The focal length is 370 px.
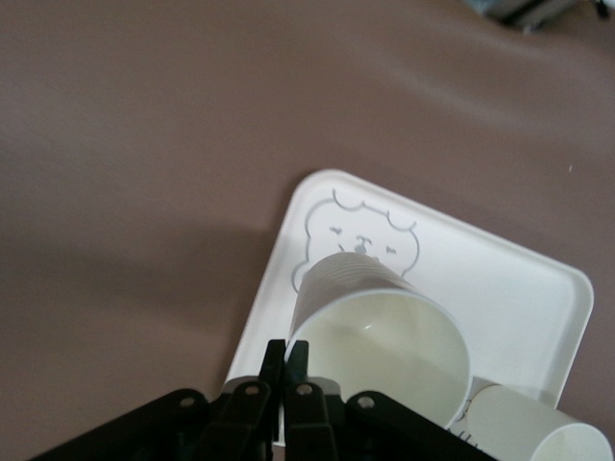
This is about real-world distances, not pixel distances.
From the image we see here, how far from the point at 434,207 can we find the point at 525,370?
0.595 ft

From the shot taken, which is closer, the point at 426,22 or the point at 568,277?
the point at 426,22

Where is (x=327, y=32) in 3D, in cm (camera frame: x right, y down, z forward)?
(1.3, -15.8, 28.9)

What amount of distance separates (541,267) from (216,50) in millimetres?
337

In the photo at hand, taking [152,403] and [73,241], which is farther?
[73,241]

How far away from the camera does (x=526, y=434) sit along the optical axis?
28.1cm

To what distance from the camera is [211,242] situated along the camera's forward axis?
0.282m

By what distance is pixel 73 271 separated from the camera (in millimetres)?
263

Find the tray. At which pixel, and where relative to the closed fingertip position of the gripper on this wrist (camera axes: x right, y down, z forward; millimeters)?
[519,288], offset (202, -13, 176)

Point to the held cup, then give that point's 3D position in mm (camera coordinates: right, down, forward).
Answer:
[384,336], at (42, 58, 210)

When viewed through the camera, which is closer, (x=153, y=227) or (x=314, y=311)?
(x=314, y=311)

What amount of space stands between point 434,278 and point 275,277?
13.8 cm

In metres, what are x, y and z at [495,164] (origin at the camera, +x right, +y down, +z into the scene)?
(0.164, -0.062, 0.329)

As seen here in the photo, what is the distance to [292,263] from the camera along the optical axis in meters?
0.293

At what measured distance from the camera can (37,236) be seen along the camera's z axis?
0.257 m

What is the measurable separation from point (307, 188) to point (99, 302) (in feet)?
0.572

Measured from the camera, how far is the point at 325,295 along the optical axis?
0.494ft

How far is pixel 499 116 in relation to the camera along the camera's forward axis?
0.327 m

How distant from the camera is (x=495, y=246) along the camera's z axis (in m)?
0.331
